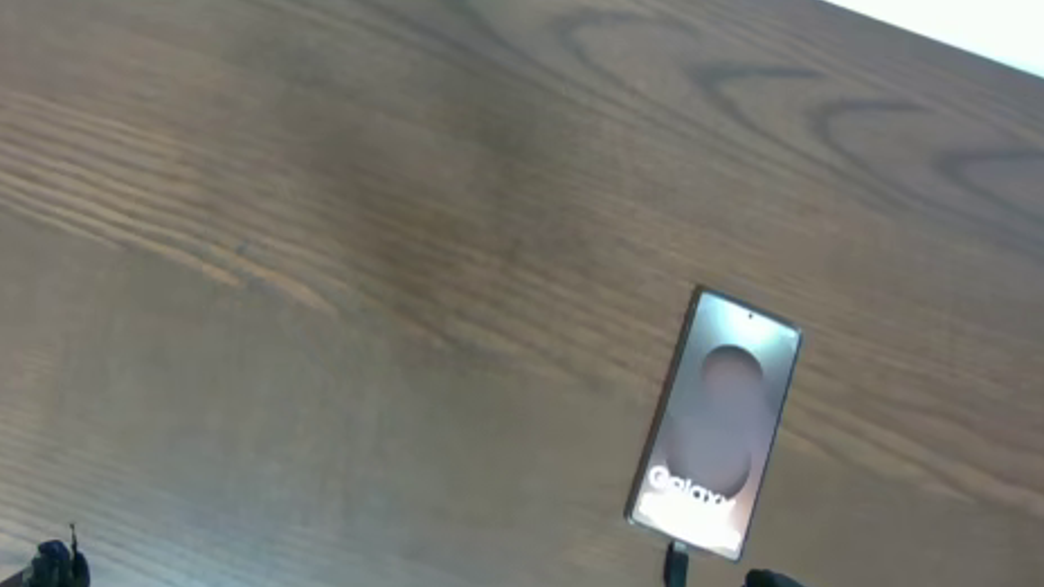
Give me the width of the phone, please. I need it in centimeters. Looks like 7.7cm.
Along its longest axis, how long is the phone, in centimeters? Best guess, 15.9cm.
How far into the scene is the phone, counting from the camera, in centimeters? The camera is 47.6cm from the phone.
